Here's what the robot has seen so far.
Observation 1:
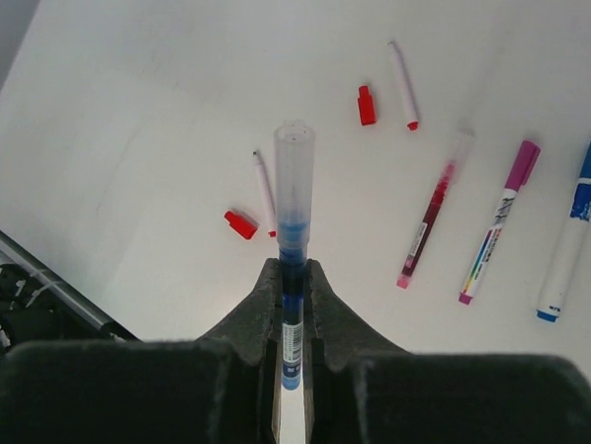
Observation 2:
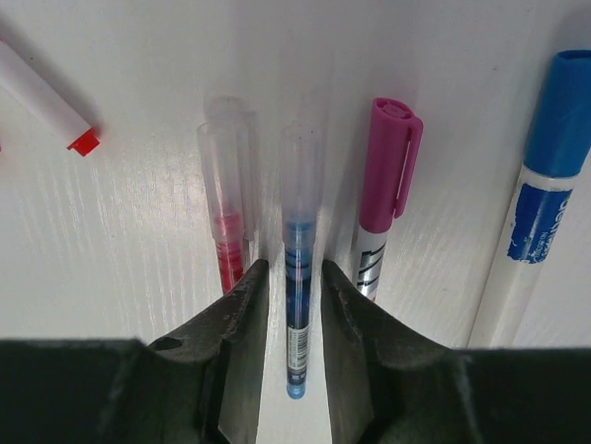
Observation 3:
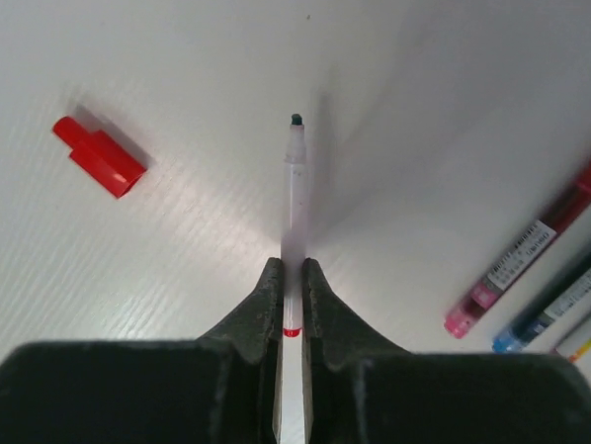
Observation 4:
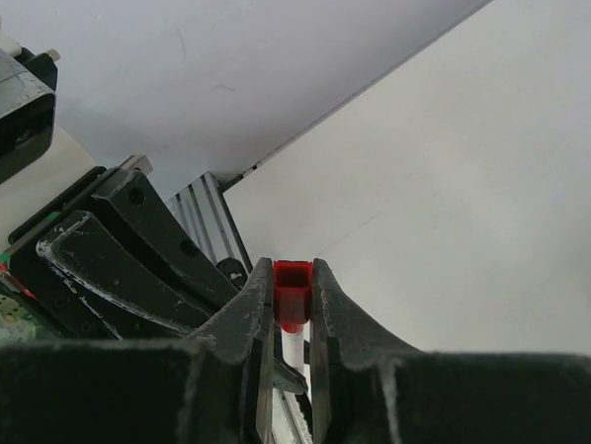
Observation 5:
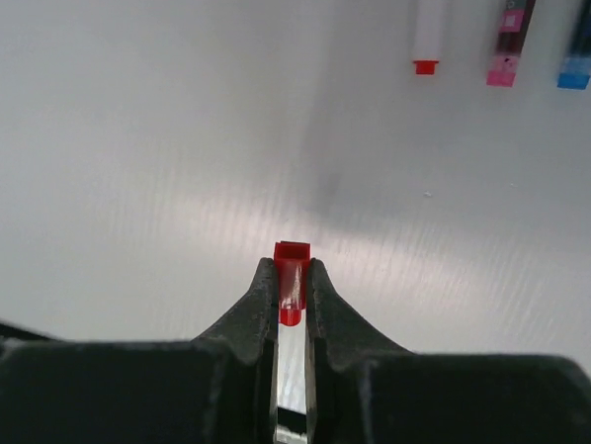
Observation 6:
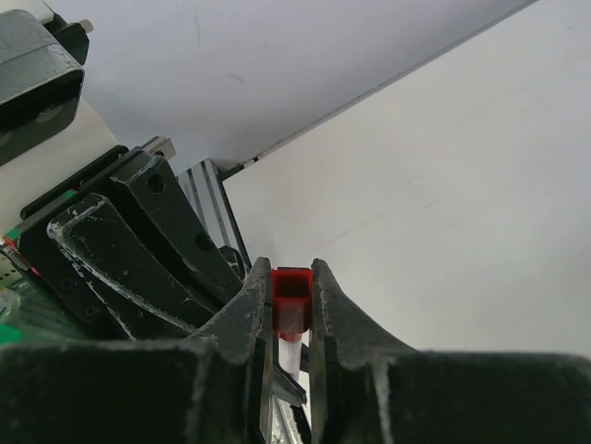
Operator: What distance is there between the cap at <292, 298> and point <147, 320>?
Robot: 8.6 centimetres
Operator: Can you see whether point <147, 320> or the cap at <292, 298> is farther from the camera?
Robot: Point <147, 320>
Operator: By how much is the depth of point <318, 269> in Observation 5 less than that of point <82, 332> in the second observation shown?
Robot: 5.3 centimetres
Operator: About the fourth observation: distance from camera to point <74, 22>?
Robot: 49.6 centimetres
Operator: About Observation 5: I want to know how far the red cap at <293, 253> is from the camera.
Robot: 13.9 centimetres
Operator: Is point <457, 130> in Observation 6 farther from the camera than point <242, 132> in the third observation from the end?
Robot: No
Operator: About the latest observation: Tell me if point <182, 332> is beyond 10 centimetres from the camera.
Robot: Yes
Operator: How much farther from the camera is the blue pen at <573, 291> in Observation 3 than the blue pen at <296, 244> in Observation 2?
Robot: 2.1 centimetres
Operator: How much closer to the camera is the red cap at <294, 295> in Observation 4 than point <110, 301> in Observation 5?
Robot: 10.0 centimetres
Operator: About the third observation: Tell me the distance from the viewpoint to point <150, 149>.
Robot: 15.1 centimetres
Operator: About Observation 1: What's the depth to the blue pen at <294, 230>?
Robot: 12.5 centimetres
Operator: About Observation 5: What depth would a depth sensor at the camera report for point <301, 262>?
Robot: 13.4 centimetres
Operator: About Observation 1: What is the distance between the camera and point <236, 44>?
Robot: 39.7 centimetres
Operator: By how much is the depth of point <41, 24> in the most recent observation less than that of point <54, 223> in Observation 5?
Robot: 8.8 centimetres
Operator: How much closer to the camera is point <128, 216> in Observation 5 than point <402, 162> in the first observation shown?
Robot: 13.9 centimetres
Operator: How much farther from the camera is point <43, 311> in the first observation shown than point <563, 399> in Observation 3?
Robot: 39.1 centimetres
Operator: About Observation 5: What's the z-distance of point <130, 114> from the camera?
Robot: 18.2 centimetres
